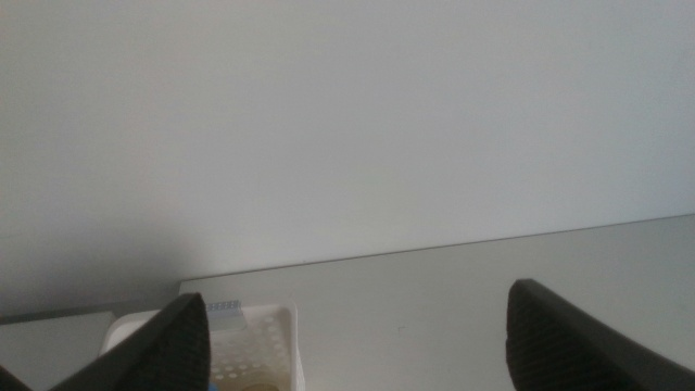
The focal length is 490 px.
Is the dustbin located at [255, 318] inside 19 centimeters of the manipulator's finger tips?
nope
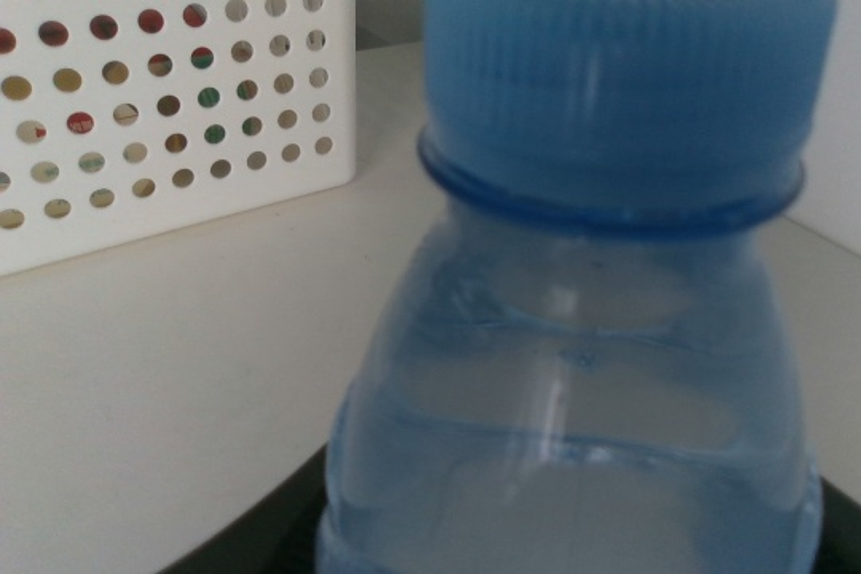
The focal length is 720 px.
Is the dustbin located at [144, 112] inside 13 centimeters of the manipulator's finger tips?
nope
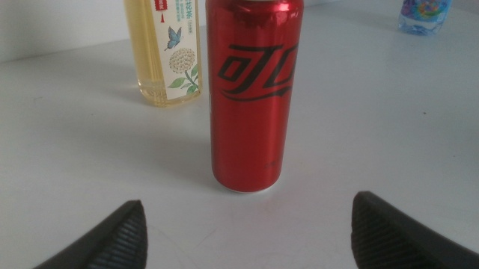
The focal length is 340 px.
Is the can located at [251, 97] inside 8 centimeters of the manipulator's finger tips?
nope
